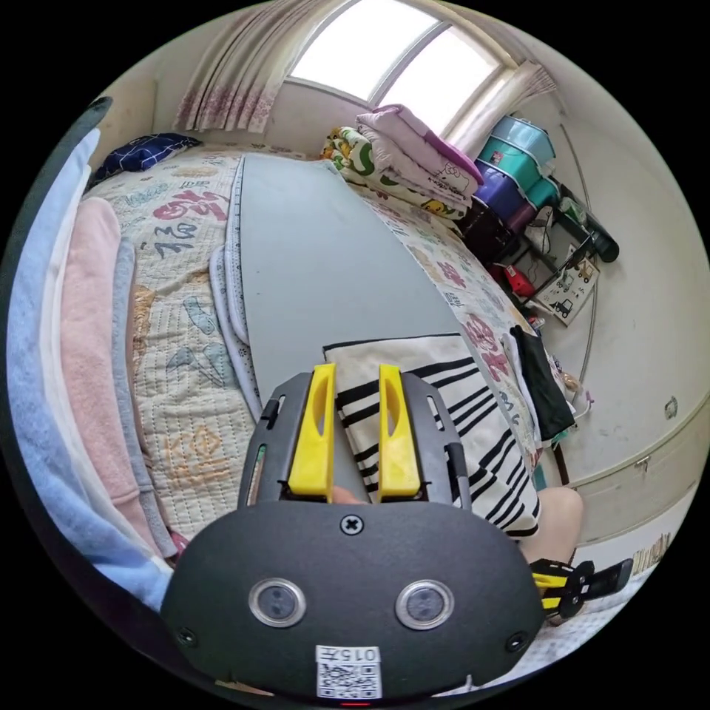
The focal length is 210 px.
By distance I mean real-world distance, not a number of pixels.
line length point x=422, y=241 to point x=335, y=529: 989 mm.
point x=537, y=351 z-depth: 610 mm.
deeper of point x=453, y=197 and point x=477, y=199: Point x=477, y=199.
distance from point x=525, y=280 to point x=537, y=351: 1633 mm.
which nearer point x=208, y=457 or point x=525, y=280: Point x=208, y=457.
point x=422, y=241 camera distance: 795 mm.
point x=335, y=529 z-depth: 44 mm.
